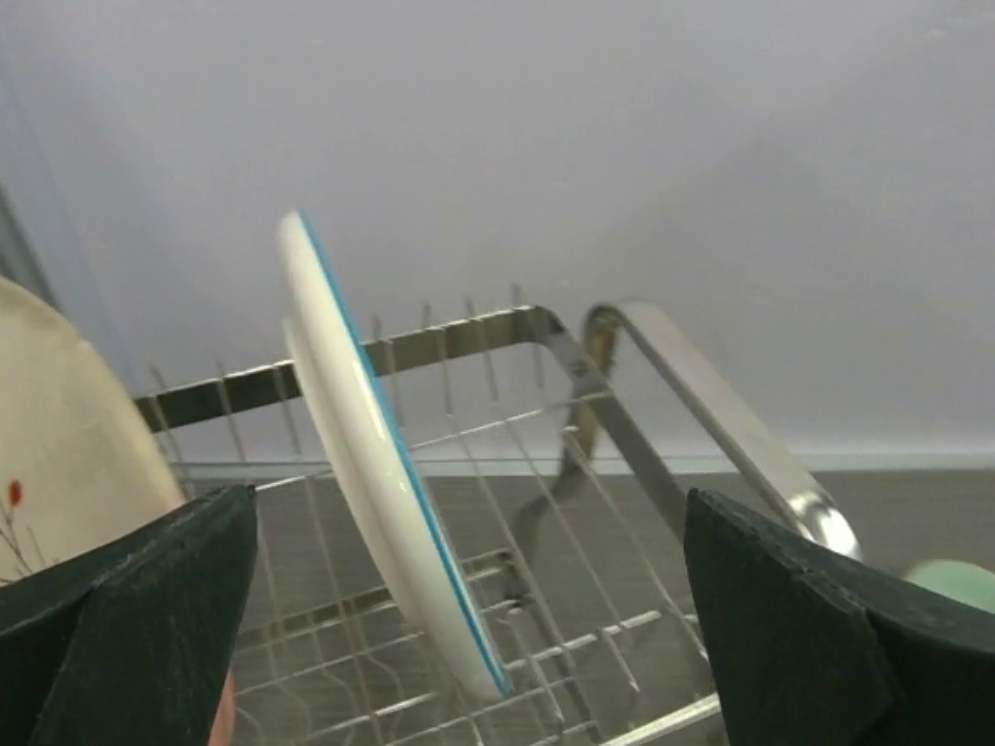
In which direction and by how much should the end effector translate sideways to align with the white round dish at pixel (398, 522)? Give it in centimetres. Roughly 2.1 cm left for the white round dish at pixel (398, 522).
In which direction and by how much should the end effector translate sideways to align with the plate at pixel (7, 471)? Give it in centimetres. Roughly 15.1 cm left for the plate at pixel (7, 471).
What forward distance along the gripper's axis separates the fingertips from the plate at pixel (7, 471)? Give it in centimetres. 5.4 cm ahead.
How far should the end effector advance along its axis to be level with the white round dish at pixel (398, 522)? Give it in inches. 1.1 in.
